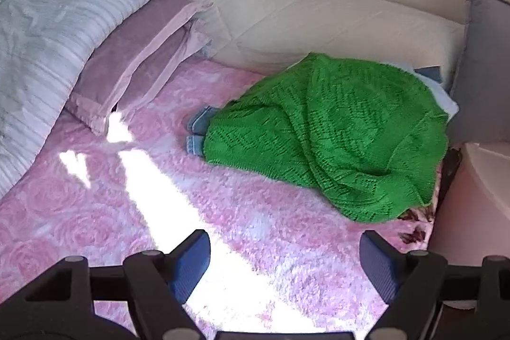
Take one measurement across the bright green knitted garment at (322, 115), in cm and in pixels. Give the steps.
Physical span ≈ 29.4 cm
Edges: (304, 187), (338, 58)
Apparent span = √((338 − 304)² + (187 − 58)²) = 133 px
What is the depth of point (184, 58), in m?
0.979
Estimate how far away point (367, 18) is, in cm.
85.8
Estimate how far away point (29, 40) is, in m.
0.700
